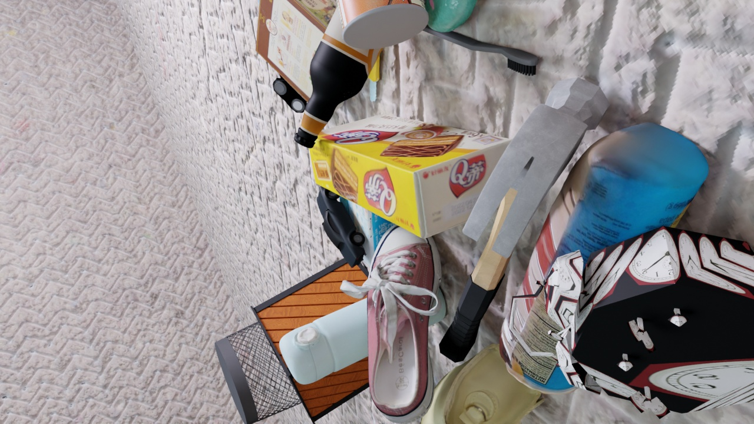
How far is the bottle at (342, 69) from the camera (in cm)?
55.5
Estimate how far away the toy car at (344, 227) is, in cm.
69.4
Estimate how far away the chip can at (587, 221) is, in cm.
39.9
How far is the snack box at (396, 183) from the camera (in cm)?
55.4
